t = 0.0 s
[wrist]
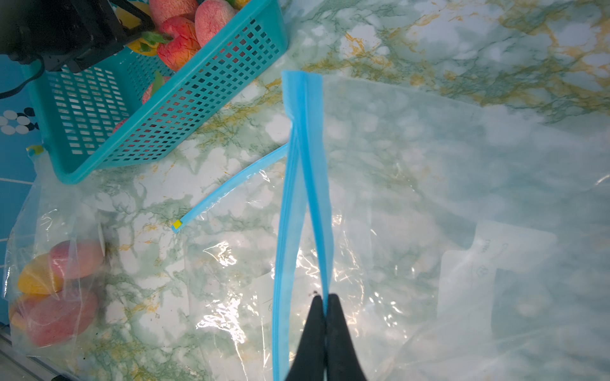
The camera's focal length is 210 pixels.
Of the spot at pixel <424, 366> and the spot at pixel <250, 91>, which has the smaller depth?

spot at pixel <424, 366>

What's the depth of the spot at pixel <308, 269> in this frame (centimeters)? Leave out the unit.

27.4

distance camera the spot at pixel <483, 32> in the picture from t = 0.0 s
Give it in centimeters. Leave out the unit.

23.6

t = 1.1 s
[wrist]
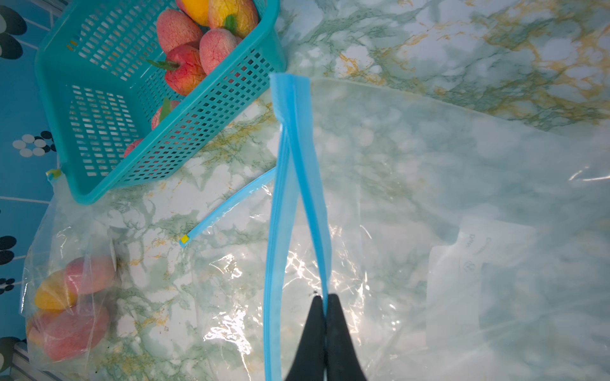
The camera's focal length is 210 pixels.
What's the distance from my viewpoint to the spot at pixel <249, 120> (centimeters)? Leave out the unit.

32.6

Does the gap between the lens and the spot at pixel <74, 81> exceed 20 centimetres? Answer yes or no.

Yes

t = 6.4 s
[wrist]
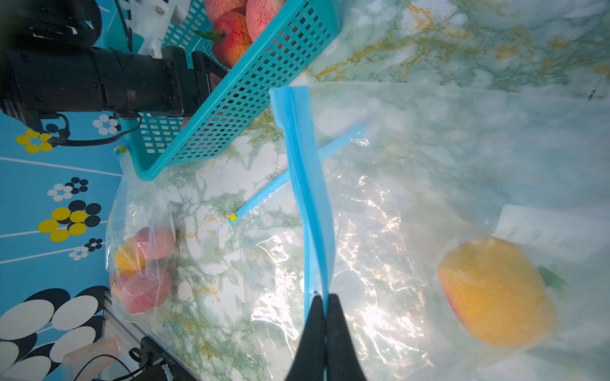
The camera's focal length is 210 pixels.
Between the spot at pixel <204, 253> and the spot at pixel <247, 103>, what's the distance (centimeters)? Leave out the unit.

26.5

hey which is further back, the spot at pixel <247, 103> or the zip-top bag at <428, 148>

spot at pixel <247, 103>

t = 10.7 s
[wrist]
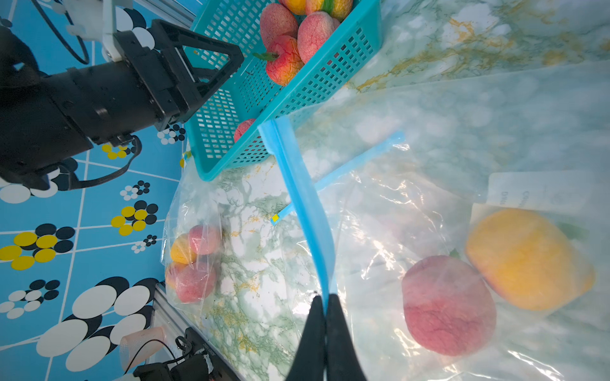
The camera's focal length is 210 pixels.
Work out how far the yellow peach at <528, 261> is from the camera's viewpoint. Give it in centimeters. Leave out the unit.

18.2

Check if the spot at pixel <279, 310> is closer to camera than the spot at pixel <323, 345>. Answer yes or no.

No

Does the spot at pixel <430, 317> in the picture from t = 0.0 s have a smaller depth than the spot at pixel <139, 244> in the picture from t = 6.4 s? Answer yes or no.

Yes

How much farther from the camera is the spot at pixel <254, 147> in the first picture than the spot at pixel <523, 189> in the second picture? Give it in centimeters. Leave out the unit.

7.8

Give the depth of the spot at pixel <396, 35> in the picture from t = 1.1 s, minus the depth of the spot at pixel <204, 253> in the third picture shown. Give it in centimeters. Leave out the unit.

-10.9

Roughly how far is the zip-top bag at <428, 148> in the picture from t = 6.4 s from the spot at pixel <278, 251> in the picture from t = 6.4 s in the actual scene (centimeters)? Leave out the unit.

22.8

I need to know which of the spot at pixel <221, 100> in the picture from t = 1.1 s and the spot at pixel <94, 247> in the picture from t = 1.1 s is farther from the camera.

spot at pixel <94, 247> in the picture from t = 1.1 s

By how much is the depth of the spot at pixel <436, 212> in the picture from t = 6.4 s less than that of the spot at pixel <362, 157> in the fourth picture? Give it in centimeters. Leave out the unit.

7.5

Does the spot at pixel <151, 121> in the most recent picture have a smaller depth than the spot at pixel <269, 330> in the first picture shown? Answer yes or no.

Yes

